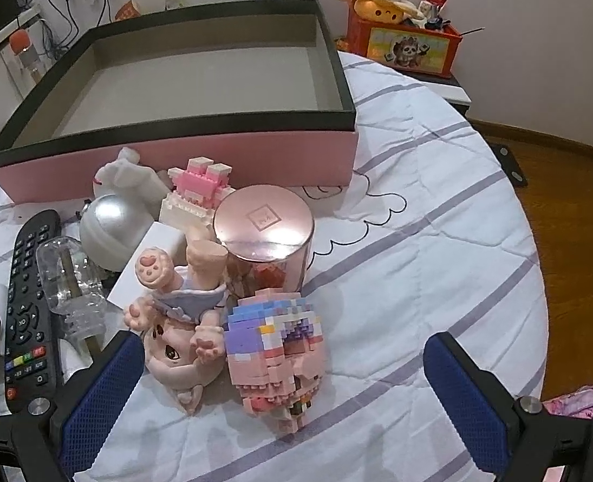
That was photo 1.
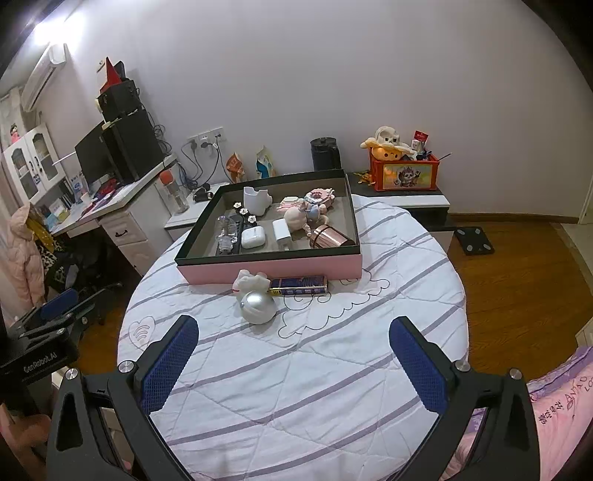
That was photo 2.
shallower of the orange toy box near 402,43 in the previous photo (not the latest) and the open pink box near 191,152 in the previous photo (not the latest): open pink box
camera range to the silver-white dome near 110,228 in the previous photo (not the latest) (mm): 152
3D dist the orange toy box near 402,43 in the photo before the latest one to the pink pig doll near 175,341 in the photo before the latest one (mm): 996
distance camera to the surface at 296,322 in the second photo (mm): 278
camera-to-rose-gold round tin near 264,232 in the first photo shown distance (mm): 145
